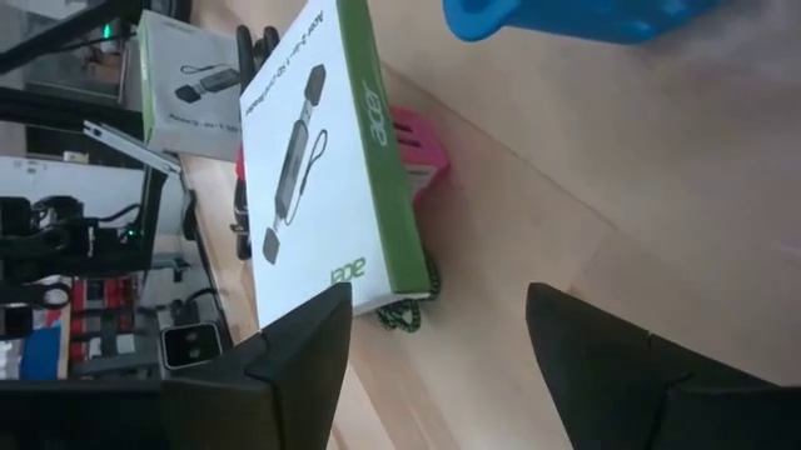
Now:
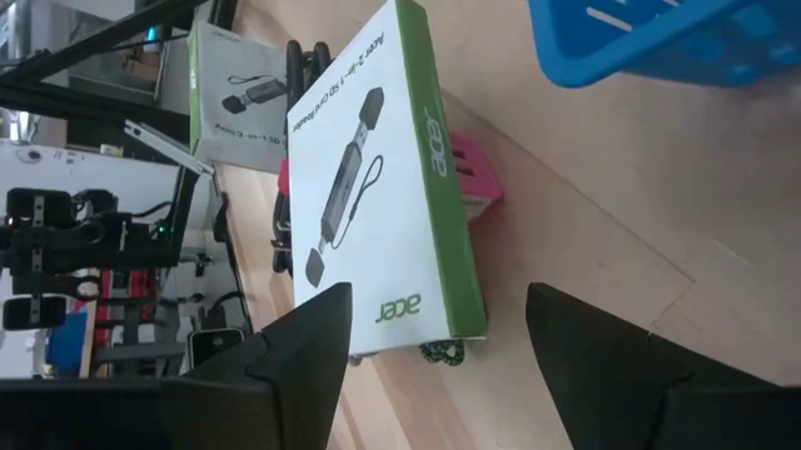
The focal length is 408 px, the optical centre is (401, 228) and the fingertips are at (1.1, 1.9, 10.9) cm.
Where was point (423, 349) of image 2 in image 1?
[380, 317]
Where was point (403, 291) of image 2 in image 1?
[350, 257]
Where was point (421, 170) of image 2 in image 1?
[360, 140]
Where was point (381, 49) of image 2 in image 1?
[321, 27]
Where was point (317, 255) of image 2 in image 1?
[272, 234]
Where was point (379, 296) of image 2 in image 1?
[329, 265]
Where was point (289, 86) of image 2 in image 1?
[241, 72]
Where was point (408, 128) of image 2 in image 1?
[348, 101]
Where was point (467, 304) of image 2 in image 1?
[408, 263]
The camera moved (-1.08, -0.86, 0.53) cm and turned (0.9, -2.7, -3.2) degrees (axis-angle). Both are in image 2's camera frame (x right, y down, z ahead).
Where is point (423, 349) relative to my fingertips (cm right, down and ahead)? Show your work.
Same point in image 1: (380, 317)
Lens distortion: small
With the camera's turn undone = (380, 317) rotated by (-0.9, 2.7, 3.2) degrees = (394, 323)
Parallax in x = 394 - 423 = -29 px
Pixels from centre = 394 - 401 = -7 px
Depth = (focal length × move right - pixels from centre × move ahead) / parallax = (408 × (-1.08) - (-7) × 0.53) / (-29) = (-440.64 - (-3.71)) / (-29) = -436.93 / (-29) = 15.1 cm
Right of the camera = (x - centre x) × depth / focal length = (423 - 401) × 15.1 / 408 = 0.8 cm
Down from the camera = (y - centre y) × depth / focal length = (349 - 228) × 15.1 / 408 = 4.5 cm
From the fingertips = (right, down, depth) - fingertips = (0.8, 4.5, 15.1) - (1.1, 1.9, 10.9) = (-0.3, 2.6, 4.2) cm
If I closed now, would that point be between the fingertips? no
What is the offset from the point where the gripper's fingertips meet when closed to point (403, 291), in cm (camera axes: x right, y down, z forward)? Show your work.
Same point in image 1: (350, 257)
Lens distortion: small
With the camera's turn undone = (350, 257) rotated by (-0.9, 2.7, 3.2) degrees = (368, 261)
Parallax in x = 368 - 403 = -35 px
Pixels from centre = 368 - 401 = -33 px
Depth = (focal length × move right - pixels from centre × move ahead) / parallax = (408 × (-1.08) - (-33) × 0.53) / (-35) = (-440.64 - (-17.49)) / (-35) = -423.15 / (-35) = 12.1 cm
Right of the camera = (x - centre x) × depth / focal length = (403 - 401) × 12.1 / 408 = 0.1 cm
Down from the camera = (y - centre y) × depth / focal length = (291 - 228) × 12.1 / 408 = 1.9 cm
From the fingertips = (right, down, depth) - fingertips = (0.1, 1.9, 12.1) - (1.1, 1.9, 10.9) = (-1.0, 0.0, 1.2) cm
If I closed now, would that point be between the fingertips? maybe
